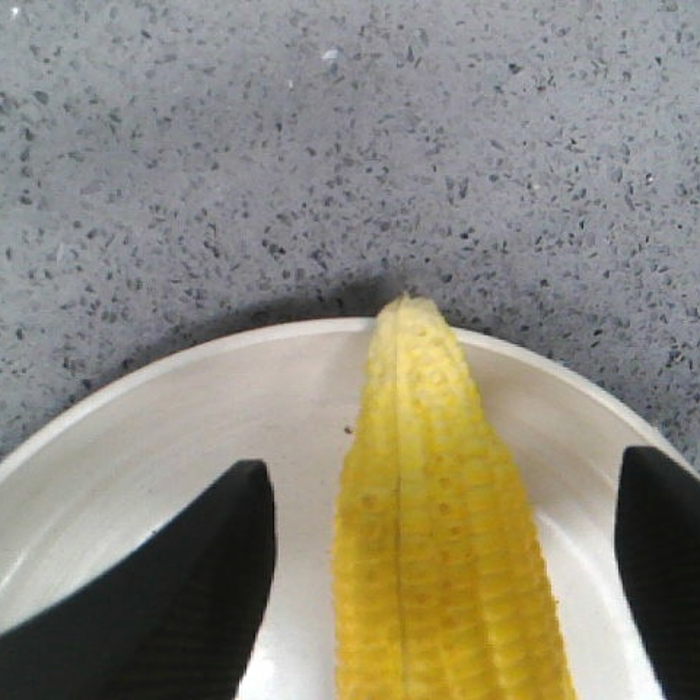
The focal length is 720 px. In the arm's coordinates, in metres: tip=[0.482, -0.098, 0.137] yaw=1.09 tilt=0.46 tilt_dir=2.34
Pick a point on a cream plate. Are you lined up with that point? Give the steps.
Cream plate: at (86, 489)
Going straight down, the gripper lands at: (439, 497)
Offset right in the picture: about -0.070 m
Offset up in the picture: about -0.005 m
Picture right, in the arm's axes = (cos(yaw), sin(yaw)) = (cos(1.09), sin(1.09)) = (0.462, 0.887)
Picture up, in the arm's axes = (-sin(yaw), cos(yaw)) = (-0.887, 0.462)
Move = offset right * picture right + offset up * picture up = -0.070 * (0.462, 0.887) + (-0.005) * (-0.887, 0.462) = (-0.028, -0.064) m
Goal = tip + move = (0.482, -0.098) + (-0.028, -0.064) = (0.454, -0.162) m
Length of the move = sqrt((-0.028)^2 + (-0.064)^2) = 0.070 m
Lined up (within 0.02 m)? 0.070 >= 0.02, so no
